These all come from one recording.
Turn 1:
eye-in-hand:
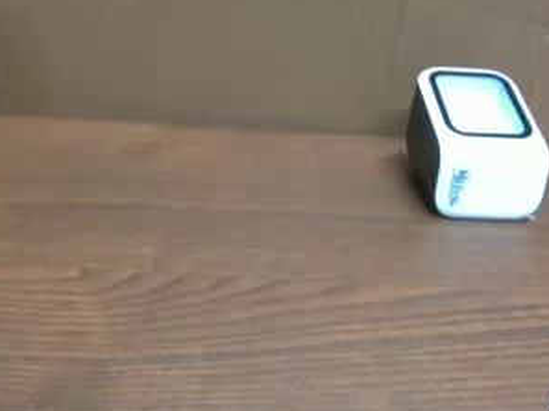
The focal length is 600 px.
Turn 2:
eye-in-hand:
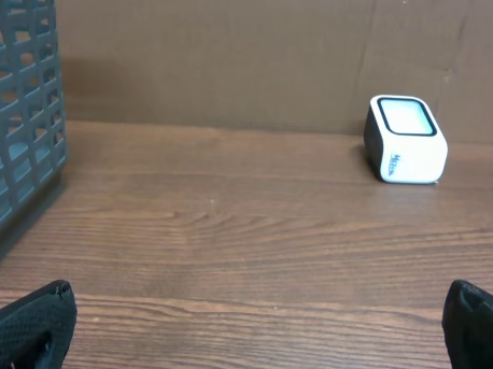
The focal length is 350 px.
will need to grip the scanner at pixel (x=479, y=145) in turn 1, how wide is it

10.9 centimetres

